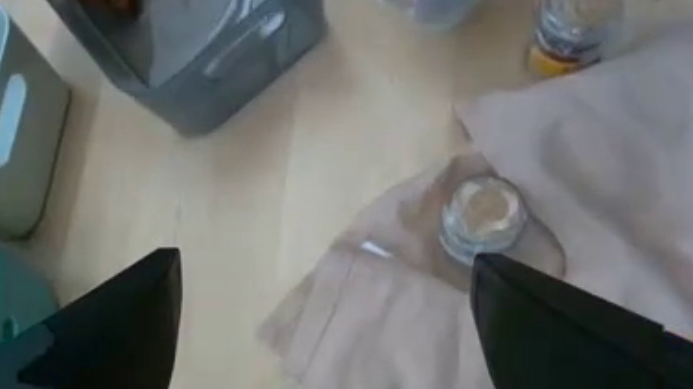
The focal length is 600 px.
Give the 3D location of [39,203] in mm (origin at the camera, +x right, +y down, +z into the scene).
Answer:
(-202, 6, 368)

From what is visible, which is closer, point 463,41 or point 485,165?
point 485,165

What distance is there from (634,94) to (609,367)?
11.09 inches

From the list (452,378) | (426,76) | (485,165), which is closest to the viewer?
(452,378)

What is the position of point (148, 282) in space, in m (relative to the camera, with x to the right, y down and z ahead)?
(-0.029, 0.013, 0.085)

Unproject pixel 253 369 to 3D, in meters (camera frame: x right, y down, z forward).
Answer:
(-0.053, 0.097, 0.331)

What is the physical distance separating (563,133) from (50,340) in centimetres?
29.7

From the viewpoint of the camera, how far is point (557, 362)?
85 millimetres

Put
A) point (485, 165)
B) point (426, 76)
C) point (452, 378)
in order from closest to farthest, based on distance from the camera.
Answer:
point (452, 378) → point (485, 165) → point (426, 76)

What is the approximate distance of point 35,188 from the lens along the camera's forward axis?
1.192ft

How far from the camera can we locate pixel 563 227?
319 mm

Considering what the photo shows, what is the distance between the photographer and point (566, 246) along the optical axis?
32.1cm

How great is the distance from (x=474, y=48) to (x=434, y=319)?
0.170 m

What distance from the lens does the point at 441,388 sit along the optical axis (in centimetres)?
29.8

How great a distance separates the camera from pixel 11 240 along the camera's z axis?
1.210 feet

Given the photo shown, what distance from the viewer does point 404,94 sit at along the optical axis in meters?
0.372

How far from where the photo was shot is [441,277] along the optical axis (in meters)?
0.325

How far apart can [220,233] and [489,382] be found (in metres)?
0.168

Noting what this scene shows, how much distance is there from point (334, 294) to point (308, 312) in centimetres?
1.7

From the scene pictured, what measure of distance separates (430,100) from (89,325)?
31.7 cm

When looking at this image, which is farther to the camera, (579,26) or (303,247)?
(303,247)

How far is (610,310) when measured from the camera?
0.087 m
